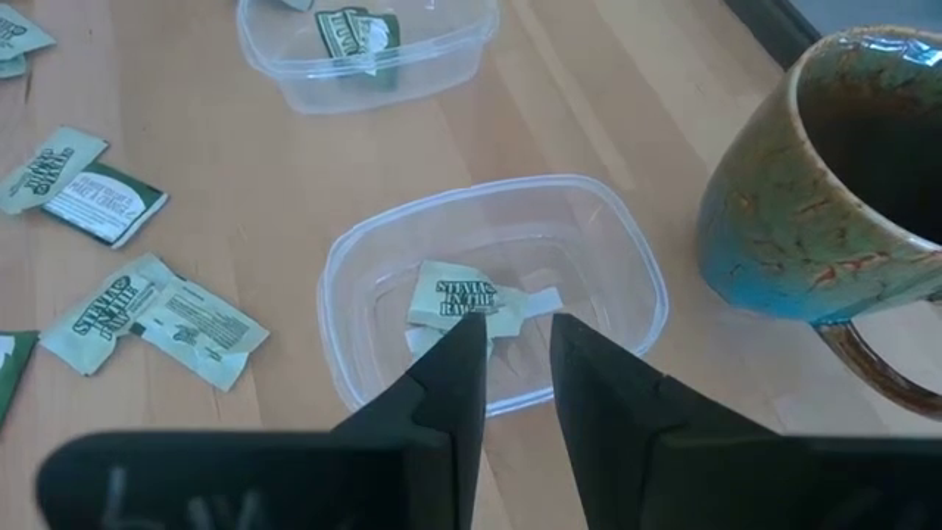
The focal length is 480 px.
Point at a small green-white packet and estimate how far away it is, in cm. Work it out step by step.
Location: (106, 203)
Edge pixels: (88, 233), (121, 172)
Span in pixels = √((121 - 88)² + (233 - 172)²) = 69 px
Real span ≈ 3.9 cm
Depth = focal length × real span / span in pixels = 480 × 3.9 / 69 = 27.1 cm
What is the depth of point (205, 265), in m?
0.252
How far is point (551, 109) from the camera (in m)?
0.310
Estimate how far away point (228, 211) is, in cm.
26.6
